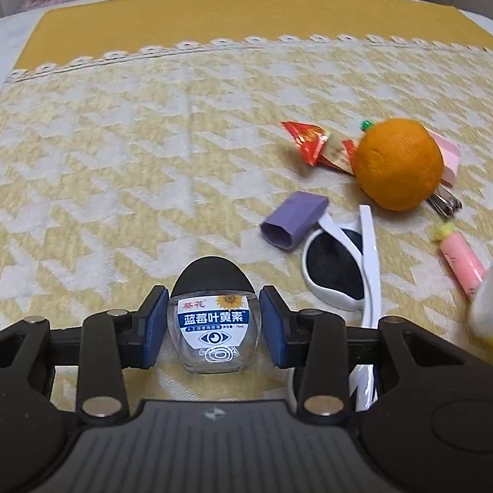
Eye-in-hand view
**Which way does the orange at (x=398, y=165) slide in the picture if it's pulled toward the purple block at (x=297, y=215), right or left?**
Left.

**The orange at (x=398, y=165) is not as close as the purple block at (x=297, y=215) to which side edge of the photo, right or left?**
Left.

